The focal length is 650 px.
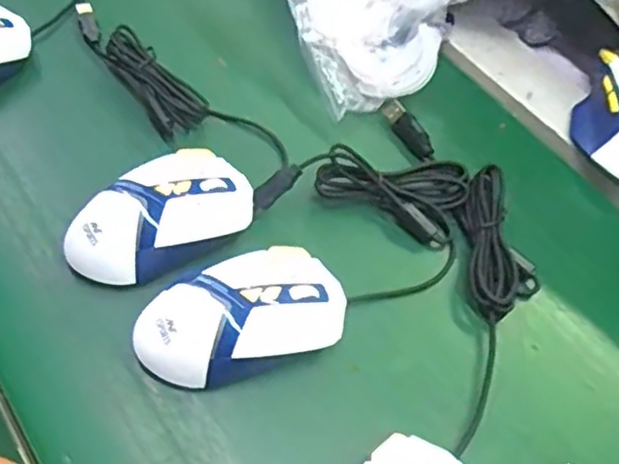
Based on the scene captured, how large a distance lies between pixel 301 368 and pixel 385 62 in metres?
0.252

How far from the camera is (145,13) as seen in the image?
57.7 centimetres

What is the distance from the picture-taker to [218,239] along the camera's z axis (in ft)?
1.338

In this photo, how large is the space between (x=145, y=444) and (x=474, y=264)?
0.232 m

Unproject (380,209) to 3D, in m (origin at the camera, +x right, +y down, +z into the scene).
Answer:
(0.046, -0.014, 0.452)

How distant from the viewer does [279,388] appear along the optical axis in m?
0.371

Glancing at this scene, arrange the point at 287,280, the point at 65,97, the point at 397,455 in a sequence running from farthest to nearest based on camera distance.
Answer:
1. the point at 65,97
2. the point at 287,280
3. the point at 397,455

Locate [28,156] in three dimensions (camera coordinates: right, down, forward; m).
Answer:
(-0.201, -0.055, 0.443)

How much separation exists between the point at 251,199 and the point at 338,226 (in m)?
0.062

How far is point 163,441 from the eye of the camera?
347 millimetres

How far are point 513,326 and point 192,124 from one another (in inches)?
10.09

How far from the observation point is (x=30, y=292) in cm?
39.7

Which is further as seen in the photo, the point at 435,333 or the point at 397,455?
the point at 435,333

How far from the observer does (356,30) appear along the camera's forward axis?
51.9 centimetres

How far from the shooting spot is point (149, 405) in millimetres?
357

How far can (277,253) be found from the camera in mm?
390

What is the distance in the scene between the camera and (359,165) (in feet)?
1.447

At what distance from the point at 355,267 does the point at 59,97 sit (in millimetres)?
252

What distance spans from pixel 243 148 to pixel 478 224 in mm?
168

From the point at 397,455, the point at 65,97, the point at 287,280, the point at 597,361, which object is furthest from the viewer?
the point at 65,97

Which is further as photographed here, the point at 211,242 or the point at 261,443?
the point at 211,242

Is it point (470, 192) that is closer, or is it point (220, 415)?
point (220, 415)

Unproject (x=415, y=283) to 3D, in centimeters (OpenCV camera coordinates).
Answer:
(6.6, 3.4, 43.2)
